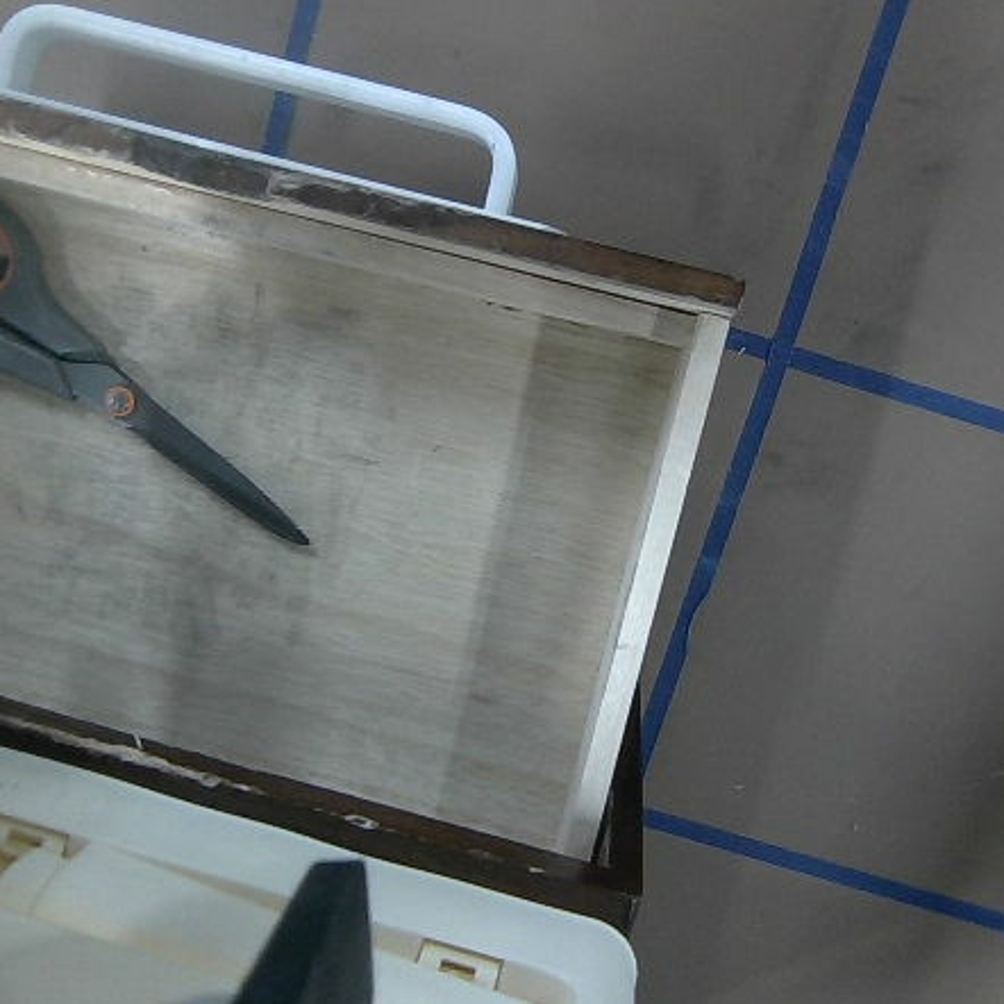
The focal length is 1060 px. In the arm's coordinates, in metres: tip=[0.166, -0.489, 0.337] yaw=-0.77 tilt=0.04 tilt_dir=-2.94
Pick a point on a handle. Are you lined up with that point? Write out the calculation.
Handle: at (46, 23)
Where the gripper would land: (661, 599)
Offset right in the image ≈ -0.184 m
Offset up in the image ≈ 0.181 m
Image right, in the arm's axes = (cos(yaw), sin(yaw)) = (cos(-0.77), sin(-0.77)) = (0.718, -0.696)
Image up, in the arm's axes = (-sin(yaw), cos(yaw)) = (0.696, 0.718)
Move = offset right × image right + offset up × image up = -0.184 × (0.718, -0.696) + 0.181 × (0.696, 0.718) = (-0.006, 0.258) m
New position = tip + move = (0.166, -0.489) + (-0.006, 0.258) = (0.160, -0.231) m
Distance to move = √((-0.006)² + 0.258²) = 0.258 m
Lined up (within 0.02 m)? 0.258 ≥ 0.02, so no
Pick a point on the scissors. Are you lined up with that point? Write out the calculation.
Scissors: at (5, 323)
Where the gripper would land: (661, 599)
Offset right in the image ≈ -0.221 m
Offset up in the image ≈ 0.092 m
Image right, in the arm's axes = (cos(yaw), sin(yaw)) = (cos(-0.77), sin(-0.77)) = (0.718, -0.696)
Image up, in the arm's axes = (-sin(yaw), cos(yaw)) = (0.696, 0.718)
Move = offset right × image right + offset up × image up = -0.221 × (0.718, -0.696) + 0.092 × (0.696, 0.718) = (-0.095, 0.220) m
New position = tip + move = (0.166, -0.489) + (-0.095, 0.220) = (0.071, -0.269) m
Distance to move = √((-0.095)² + 0.220²) = 0.240 m
Lined up (within 0.02 m)? 0.240 ≥ 0.02, so no
